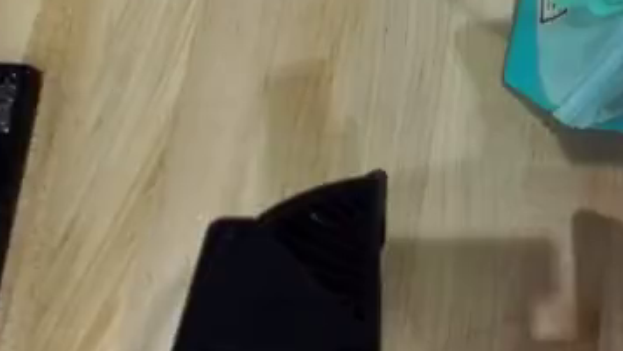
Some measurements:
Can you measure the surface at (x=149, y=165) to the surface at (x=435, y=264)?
The distance is about 6.2 in.
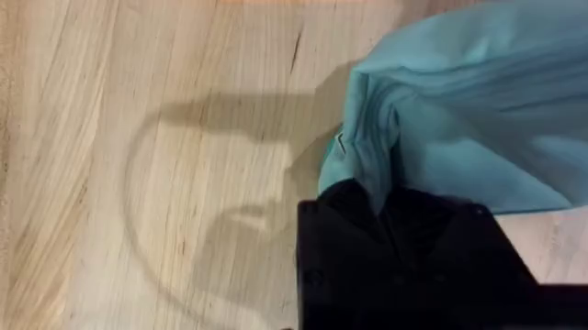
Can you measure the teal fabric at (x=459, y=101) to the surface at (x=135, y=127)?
The distance is about 8.8 in.
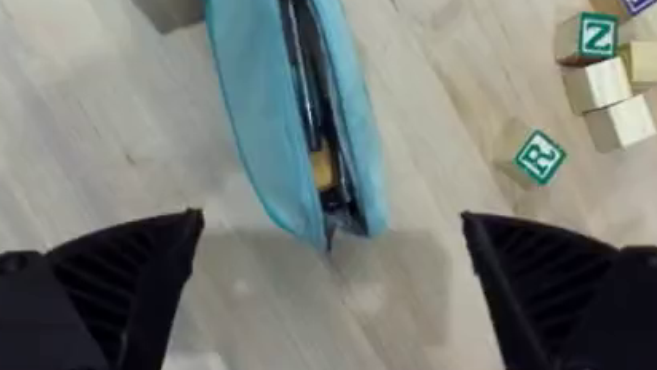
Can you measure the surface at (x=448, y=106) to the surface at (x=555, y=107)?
The distance is about 3.3 in.
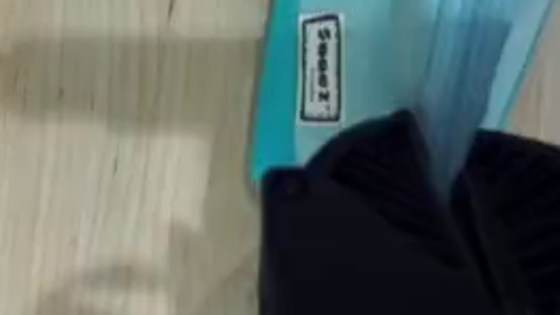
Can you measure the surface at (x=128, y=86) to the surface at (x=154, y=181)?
The distance is about 1.4 in.
